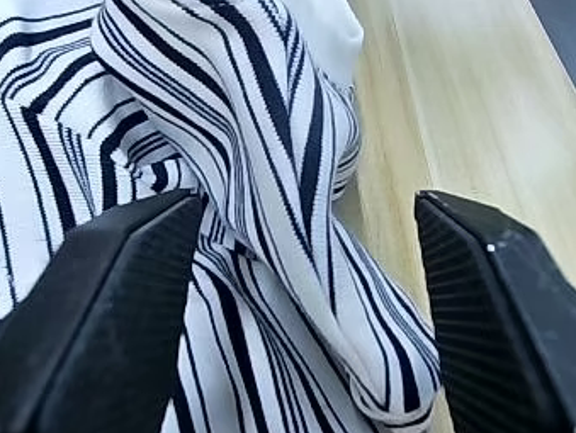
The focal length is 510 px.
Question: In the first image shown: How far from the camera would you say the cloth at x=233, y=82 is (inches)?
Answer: 4.4 inches

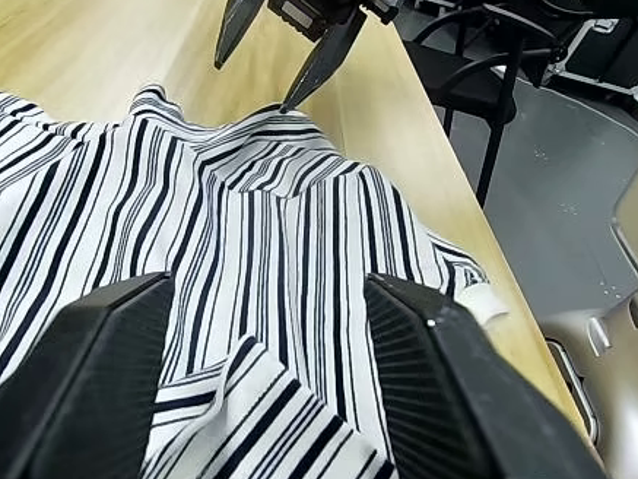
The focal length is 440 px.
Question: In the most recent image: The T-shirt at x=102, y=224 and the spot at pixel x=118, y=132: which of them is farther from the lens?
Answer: The spot at pixel x=118, y=132

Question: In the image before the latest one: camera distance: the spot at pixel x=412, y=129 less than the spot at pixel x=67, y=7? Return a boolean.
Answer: False

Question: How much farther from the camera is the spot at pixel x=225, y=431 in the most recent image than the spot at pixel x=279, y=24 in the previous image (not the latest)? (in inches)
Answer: 1.4 inches

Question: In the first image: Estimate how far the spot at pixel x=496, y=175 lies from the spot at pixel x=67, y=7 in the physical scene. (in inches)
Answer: 7.1 inches

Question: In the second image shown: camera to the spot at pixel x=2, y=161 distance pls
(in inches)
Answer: 8.3 inches

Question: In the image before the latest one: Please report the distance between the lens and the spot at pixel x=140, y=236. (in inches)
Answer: 3.0 inches

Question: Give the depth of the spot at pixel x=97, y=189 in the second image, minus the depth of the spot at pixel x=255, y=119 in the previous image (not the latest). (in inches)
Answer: 3.8 inches

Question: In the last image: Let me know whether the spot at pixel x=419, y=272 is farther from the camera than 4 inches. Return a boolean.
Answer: True

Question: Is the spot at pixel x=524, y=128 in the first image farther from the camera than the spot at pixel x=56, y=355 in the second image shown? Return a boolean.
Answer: True

